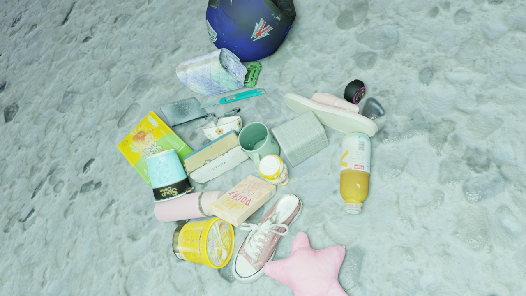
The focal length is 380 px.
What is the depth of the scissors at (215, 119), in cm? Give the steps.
Opposite edges: (195, 127), (240, 108)
True span across the view: about 13.9 cm
Span in the image = sqrt((240 - 195)^2 + (127 - 108)^2) = 49 px
Depth = focal length * true span / span in the image = 380 * 13.9 / 49 = 107.8 cm
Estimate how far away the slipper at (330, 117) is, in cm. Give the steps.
Opposite edges: (286, 93), (377, 130)
True span across the view: about 25.0 cm
Span in the image = sqrt((377 - 286)^2 + (130 - 93)^2) = 98 px
Depth = focal length * true span / span in the image = 380 * 25.0 / 98 = 96.9 cm
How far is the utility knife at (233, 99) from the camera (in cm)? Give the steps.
Opposite edges: (200, 106), (264, 90)
True span across the view: about 20.2 cm
Span in the image = sqrt((264 - 200)^2 + (106 - 90)^2) = 66 px
Depth = focal length * true span / span in the image = 380 * 20.2 / 66 = 116.3 cm
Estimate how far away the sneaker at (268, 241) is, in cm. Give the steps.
Opposite edges: (289, 193), (236, 280)
True span across the view: about 23.5 cm
Span in the image = sqrt((289 - 236)^2 + (280 - 193)^2) = 102 px
Depth = focal length * true span / span in the image = 380 * 23.5 / 102 = 87.5 cm
